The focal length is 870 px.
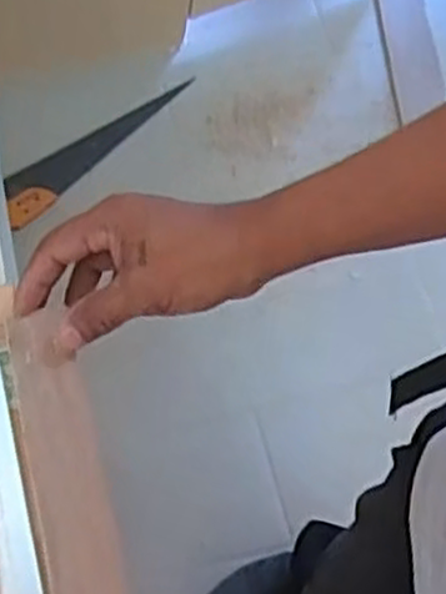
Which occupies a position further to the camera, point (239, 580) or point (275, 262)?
point (239, 580)

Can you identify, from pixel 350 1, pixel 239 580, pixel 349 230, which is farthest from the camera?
pixel 350 1

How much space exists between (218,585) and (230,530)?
0.347ft

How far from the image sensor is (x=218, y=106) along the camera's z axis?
1481mm

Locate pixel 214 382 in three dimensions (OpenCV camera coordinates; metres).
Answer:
(-0.016, 0.132, 1.396)

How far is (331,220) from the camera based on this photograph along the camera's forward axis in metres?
0.45

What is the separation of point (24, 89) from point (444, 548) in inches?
45.31

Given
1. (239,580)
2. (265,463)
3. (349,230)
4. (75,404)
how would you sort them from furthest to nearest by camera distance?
(265,463)
(239,580)
(75,404)
(349,230)

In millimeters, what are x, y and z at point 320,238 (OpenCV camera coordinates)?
(50, -31, 459)

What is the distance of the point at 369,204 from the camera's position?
44.7cm

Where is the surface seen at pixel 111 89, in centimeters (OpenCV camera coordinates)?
(-19.3, -36.3, 148.1)

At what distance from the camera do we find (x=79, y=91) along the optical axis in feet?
4.81

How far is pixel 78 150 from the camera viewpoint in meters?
1.47

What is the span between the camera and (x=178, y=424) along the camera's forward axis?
1.38 metres

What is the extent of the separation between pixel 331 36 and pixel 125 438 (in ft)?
2.65

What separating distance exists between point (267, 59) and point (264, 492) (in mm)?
738

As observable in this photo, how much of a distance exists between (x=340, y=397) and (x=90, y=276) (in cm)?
90.3

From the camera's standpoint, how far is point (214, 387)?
1396 mm

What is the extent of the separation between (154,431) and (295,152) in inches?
20.26

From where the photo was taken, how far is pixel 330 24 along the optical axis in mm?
1585

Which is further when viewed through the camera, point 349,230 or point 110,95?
point 110,95

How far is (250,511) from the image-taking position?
1.35m

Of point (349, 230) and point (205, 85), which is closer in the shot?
point (349, 230)
